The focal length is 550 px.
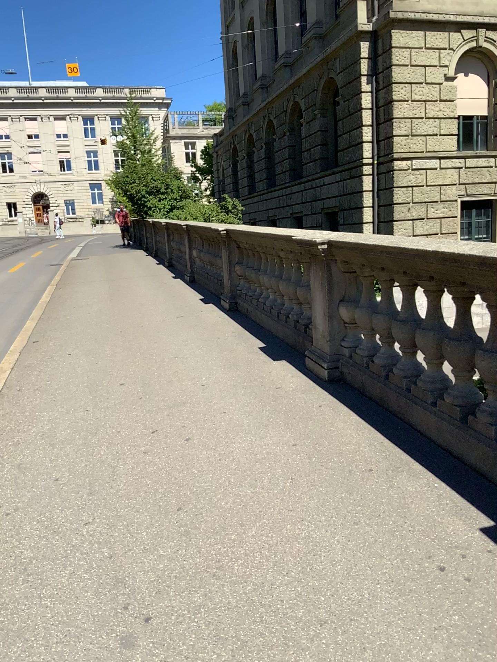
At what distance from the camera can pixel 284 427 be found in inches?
133

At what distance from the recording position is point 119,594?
2.02 meters

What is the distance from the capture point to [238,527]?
238cm

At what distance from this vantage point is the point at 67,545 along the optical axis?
235 cm

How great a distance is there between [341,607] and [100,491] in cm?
141

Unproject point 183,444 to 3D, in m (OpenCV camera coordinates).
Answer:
(-0.39, 0.68, 3.25)

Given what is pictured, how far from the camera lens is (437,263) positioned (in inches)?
104

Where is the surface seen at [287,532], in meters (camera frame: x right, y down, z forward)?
(0.16, 0.85, 2.31)

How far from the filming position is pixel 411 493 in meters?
2.51

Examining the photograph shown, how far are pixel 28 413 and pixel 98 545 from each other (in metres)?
1.95

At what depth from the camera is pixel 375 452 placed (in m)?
2.92

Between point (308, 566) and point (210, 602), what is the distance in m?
0.40

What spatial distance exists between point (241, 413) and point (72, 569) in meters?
1.65

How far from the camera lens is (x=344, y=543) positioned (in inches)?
86.7

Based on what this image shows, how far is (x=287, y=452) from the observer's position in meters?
3.04

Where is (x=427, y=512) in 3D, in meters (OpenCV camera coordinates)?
(0.76, 0.78, 2.36)

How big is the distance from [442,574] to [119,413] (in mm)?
2459
